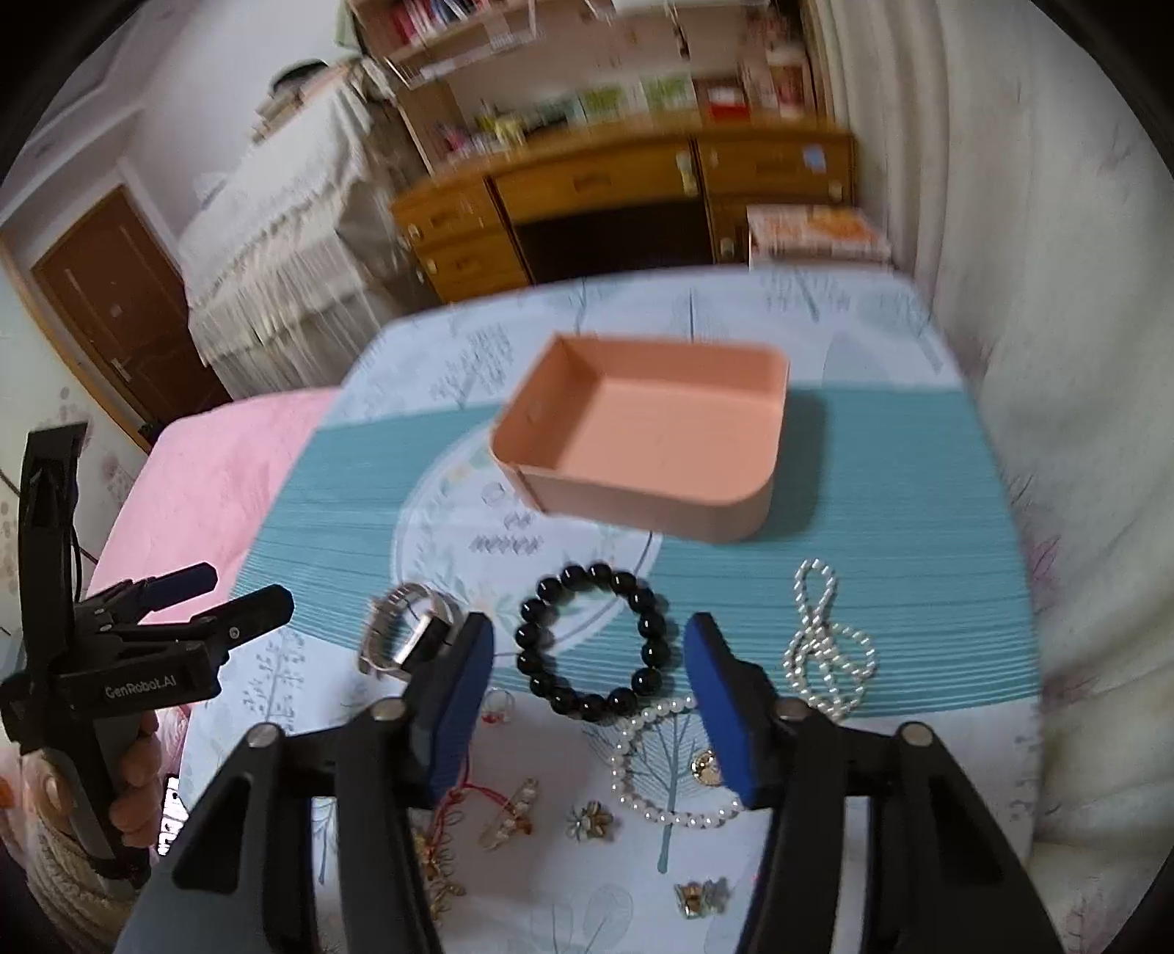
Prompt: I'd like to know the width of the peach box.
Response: Maybe 18.8 centimeters.

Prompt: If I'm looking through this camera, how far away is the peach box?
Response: The peach box sits about 31.2 centimeters away.

